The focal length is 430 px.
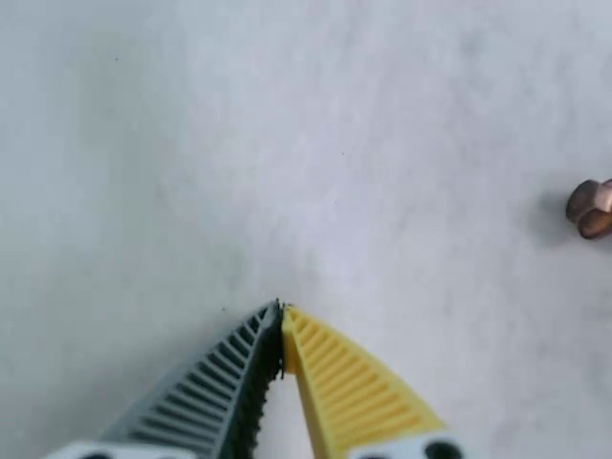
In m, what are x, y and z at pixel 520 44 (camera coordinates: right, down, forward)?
(0.077, -0.067, 0.156)

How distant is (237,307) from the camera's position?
144 mm

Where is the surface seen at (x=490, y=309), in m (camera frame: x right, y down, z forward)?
(0.059, 0.025, 0.139)

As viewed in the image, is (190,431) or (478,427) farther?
(478,427)

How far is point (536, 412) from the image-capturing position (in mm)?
132

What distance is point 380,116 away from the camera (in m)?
0.15

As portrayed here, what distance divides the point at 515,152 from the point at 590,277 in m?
0.05

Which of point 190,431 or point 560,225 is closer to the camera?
point 190,431

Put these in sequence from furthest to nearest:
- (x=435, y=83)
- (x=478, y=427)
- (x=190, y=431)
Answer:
1. (x=435, y=83)
2. (x=478, y=427)
3. (x=190, y=431)

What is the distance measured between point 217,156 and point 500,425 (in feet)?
0.42

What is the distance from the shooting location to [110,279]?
14.9 centimetres

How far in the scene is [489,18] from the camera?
0.519 ft

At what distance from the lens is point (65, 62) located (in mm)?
166

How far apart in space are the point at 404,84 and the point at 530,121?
4.5 cm

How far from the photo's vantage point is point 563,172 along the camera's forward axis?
146 millimetres

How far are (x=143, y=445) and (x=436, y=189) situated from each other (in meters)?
0.11

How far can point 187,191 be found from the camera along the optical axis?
0.503 feet

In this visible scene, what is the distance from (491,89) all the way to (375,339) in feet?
0.32

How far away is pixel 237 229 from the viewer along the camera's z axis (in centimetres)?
15.0

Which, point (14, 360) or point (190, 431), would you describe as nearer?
point (190, 431)

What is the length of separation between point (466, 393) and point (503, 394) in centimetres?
1.1

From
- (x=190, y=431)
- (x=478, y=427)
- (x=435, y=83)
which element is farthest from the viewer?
(x=435, y=83)

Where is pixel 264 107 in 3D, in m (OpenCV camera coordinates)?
(-0.016, -0.045, 0.158)
